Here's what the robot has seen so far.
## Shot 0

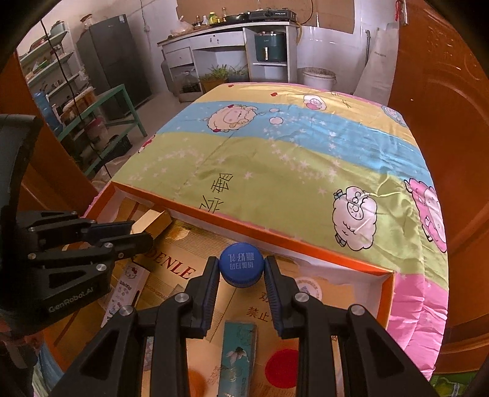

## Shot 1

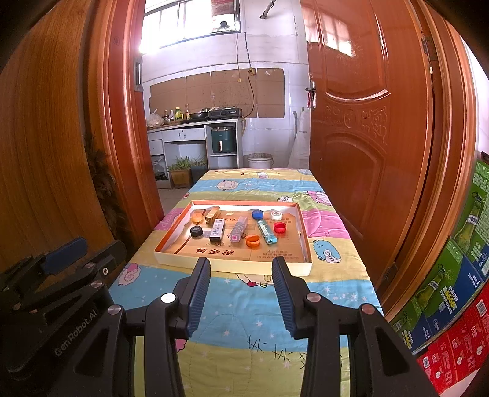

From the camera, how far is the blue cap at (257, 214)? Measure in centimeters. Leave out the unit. 48.7
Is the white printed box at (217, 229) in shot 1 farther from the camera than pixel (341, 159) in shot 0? Yes.
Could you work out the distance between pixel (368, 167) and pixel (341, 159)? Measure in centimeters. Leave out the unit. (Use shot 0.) 3.7
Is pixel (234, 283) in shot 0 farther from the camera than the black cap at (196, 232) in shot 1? No.
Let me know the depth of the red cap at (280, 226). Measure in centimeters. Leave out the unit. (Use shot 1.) 44.5
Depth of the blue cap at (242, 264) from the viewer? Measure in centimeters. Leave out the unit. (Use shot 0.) 11.5
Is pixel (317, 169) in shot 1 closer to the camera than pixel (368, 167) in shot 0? No.
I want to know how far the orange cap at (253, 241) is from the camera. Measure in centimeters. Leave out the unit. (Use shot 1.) 40.7
